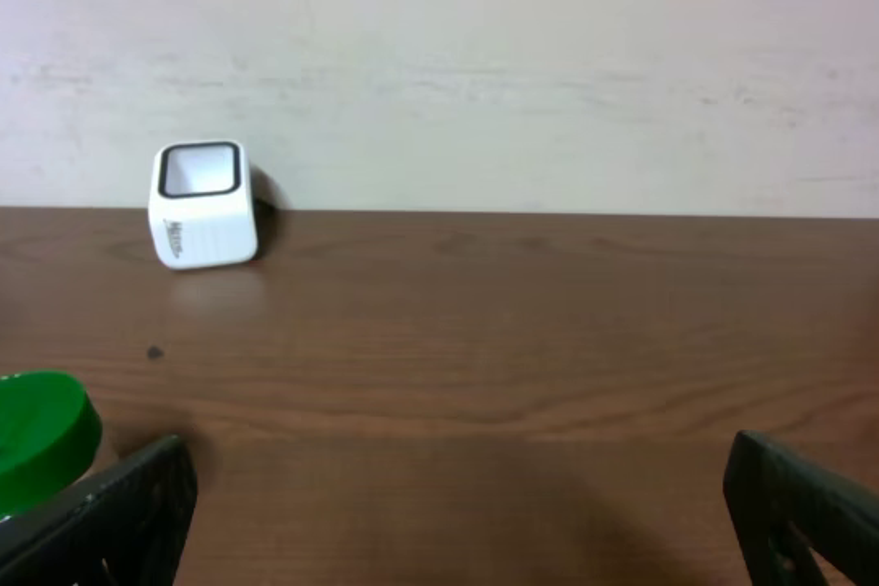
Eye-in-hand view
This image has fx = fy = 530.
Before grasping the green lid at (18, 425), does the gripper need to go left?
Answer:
Yes
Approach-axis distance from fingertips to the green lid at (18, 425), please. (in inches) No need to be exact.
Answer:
Roughly 4 in
